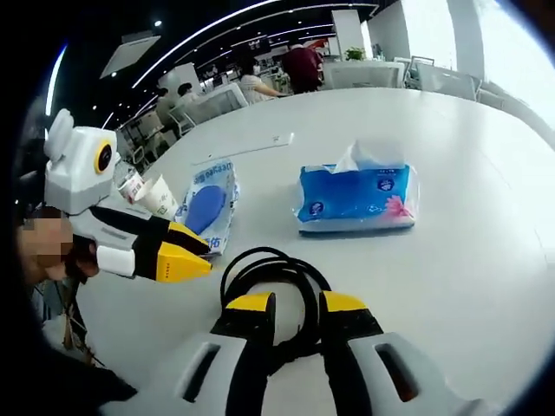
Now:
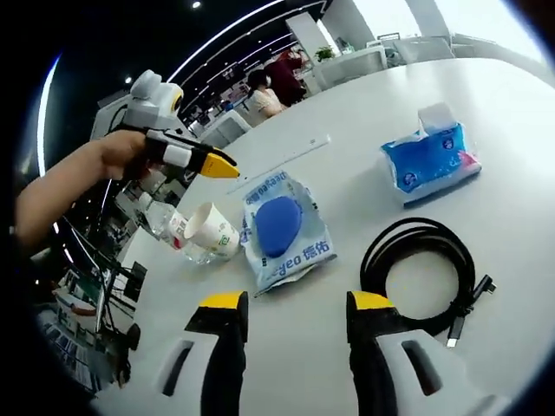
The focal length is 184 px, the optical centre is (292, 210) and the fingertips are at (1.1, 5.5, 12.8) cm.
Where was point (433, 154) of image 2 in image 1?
[359, 191]
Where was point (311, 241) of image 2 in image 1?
[213, 234]
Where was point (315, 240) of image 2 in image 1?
[215, 234]
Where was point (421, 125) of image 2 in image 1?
[351, 155]
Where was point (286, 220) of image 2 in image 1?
[208, 209]
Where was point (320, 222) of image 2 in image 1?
[226, 220]
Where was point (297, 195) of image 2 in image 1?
[229, 189]
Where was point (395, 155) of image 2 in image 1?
[307, 180]
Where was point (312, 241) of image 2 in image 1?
[213, 234]
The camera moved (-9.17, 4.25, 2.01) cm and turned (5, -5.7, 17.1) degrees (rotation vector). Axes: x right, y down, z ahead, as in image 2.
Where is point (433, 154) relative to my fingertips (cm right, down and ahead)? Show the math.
Same point in image 1: (359, 191)
Lens distortion: too large to triangulate
Estimated depth ≈ 16.8 cm
Right of the camera ≈ 17.3 cm
Down from the camera ≈ -6.8 cm
Offset = (right, down, depth) - fingertips = (17.3, -6.8, 16.8) - (1.1, 5.5, 12.8) = (16.2, -12.3, 4.0) cm
Between the fingers? no
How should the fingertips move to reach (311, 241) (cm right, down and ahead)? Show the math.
Same point in image 1: (213, 234)
Lens distortion: too large to triangulate
Estimated depth ≈ 22.4 cm
Right of the camera ≈ 2.4 cm
Down from the camera ≈ 3.9 cm
Offset = (right, down, depth) - fingertips = (2.4, 3.9, 22.4) - (1.1, 5.5, 12.8) = (1.3, -1.6, 9.6) cm
Between the fingers? no
